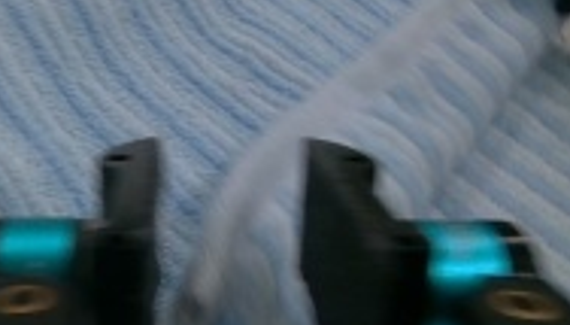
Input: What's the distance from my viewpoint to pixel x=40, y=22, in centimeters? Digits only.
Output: 16.0
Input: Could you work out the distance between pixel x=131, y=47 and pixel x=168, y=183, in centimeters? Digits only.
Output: 4.7
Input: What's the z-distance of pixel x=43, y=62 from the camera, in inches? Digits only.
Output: 6.2
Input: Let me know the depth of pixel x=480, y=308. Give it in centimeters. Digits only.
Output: 7.2
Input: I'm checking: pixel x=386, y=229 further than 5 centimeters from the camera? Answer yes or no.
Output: yes
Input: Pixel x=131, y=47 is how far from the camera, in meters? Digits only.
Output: 0.180
